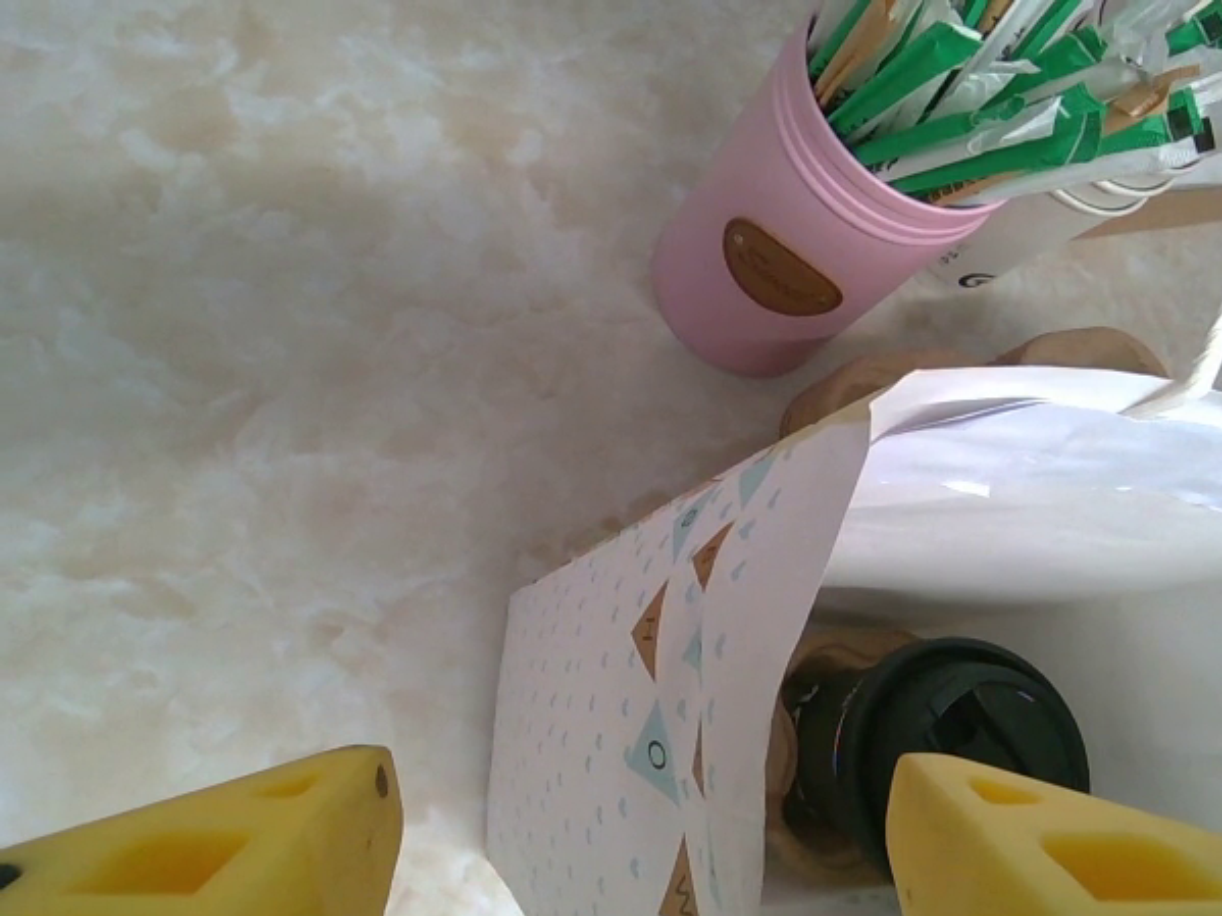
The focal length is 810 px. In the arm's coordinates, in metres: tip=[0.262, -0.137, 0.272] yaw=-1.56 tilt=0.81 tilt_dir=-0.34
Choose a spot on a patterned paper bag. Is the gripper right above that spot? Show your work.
Patterned paper bag: pixel (613, 682)
Spot straight below the gripper: (426, 753)
Gap right in the picture ≈ 0.017 m
Gap up in the picture ≈ 0.018 m
Picture right, in the arm's axes = (cos(yaw), sin(yaw)) = (cos(-1.56), sin(-1.56)) = (0.011, -1.000)
Picture up, in the arm's axes = (-sin(yaw), cos(yaw)) = (1.000, 0.011)
Move = gap right × picture right + gap up × picture up = 0.017 × (0.011, -1.000) + 0.018 × (1.000, 0.011) = (0.018, -0.017) m
New position = tip + move = (0.262, -0.137) + (0.018, -0.017) = (0.280, -0.154) m
Distance to move = √(0.018² + (-0.017)²) = 0.025 m
Lined up (within 0.02 m)? 0.025 ≥ 0.02, so no
